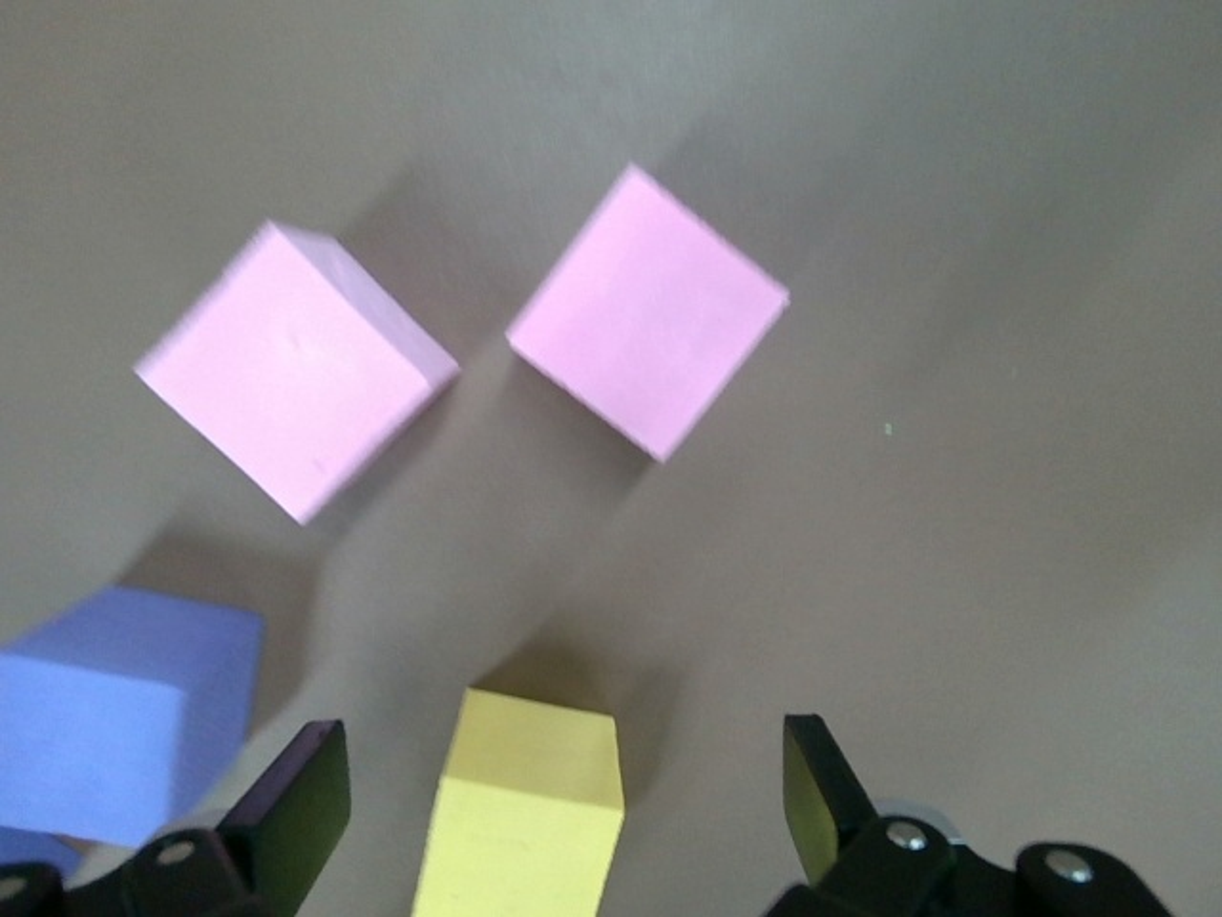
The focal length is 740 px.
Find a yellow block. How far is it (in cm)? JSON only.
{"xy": [526, 812], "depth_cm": 24.3}
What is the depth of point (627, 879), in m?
0.323
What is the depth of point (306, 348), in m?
0.214
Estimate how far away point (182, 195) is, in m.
0.257
